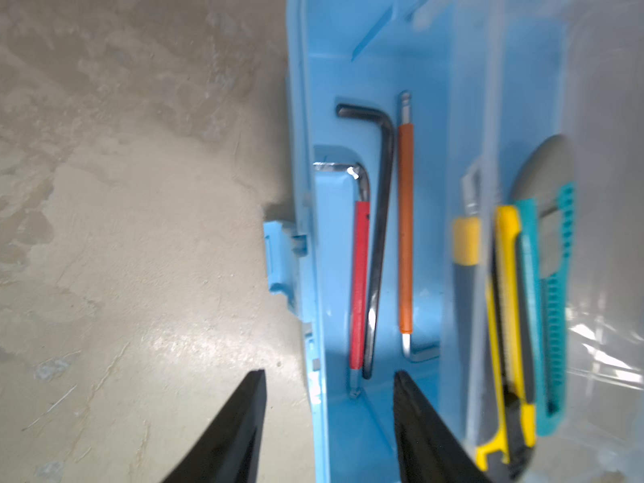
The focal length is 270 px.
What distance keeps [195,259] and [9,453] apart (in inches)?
6.38

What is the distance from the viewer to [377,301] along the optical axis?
22.3 cm

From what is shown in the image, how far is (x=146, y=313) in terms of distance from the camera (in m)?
0.186

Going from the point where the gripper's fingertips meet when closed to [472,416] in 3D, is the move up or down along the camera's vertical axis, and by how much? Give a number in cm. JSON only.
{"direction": "down", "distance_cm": 3.1}

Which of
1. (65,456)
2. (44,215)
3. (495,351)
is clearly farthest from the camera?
(65,456)

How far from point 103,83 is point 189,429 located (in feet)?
0.738

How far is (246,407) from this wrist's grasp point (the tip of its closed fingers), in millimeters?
29

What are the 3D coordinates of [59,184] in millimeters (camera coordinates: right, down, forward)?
(-154, -31, 161)

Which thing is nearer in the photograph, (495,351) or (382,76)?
(495,351)

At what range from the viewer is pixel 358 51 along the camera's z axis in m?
0.175

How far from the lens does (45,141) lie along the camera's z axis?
6.14 inches

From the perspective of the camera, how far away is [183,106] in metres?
0.170

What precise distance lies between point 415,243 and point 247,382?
0.578 ft

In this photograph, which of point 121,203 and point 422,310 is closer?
point 121,203

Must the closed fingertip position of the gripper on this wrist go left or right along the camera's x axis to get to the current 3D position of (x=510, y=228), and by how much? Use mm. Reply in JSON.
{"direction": "right", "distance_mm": 83}

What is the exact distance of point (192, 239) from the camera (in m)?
0.185

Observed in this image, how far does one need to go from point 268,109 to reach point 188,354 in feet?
0.558

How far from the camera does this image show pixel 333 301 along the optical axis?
21.8 cm

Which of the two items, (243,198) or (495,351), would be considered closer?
(495,351)

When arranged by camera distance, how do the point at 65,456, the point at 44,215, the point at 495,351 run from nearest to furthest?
the point at 495,351, the point at 44,215, the point at 65,456

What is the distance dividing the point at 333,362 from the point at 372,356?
3.4 centimetres

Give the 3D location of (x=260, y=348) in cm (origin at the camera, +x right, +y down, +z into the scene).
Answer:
(-4.7, 7.6, 21.0)

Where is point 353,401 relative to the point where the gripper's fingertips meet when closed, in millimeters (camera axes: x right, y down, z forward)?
(25, 76, 133)

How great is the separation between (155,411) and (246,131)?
196mm

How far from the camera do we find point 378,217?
0.210 meters

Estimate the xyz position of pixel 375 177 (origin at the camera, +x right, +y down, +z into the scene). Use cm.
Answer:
(4.1, -4.7, 20.8)

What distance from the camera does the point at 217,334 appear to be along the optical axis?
20.0cm
